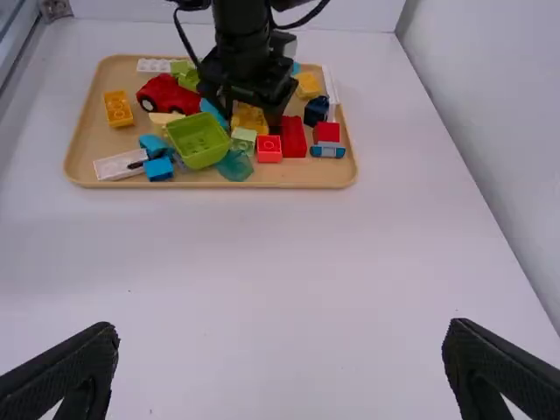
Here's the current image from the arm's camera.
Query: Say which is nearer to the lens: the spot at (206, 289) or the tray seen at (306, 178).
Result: the spot at (206, 289)
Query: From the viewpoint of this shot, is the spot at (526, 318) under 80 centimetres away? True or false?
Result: true
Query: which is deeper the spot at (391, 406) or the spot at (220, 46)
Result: the spot at (220, 46)
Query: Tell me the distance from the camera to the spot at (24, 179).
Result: about 41.6 centimetres
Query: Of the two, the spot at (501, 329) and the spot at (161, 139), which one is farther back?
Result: the spot at (161, 139)
